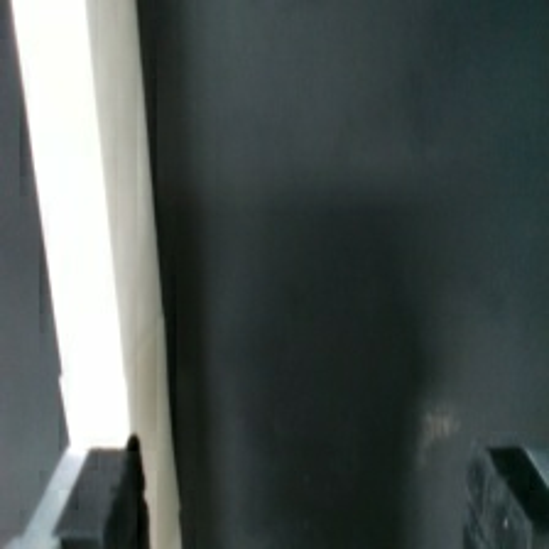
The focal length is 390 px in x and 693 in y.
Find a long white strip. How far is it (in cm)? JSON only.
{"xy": [82, 82], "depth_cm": 10.4}
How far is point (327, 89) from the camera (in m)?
0.13
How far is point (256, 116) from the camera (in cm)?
13.1
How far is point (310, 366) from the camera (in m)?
0.14
